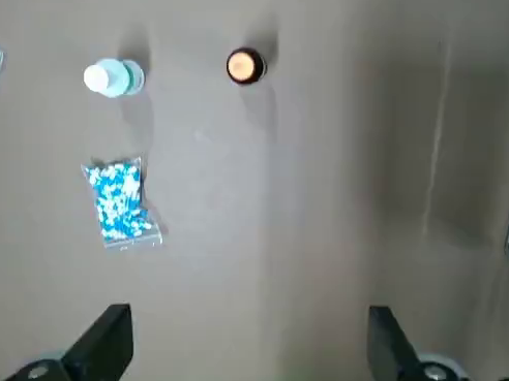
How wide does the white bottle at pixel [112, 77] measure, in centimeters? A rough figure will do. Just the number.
5
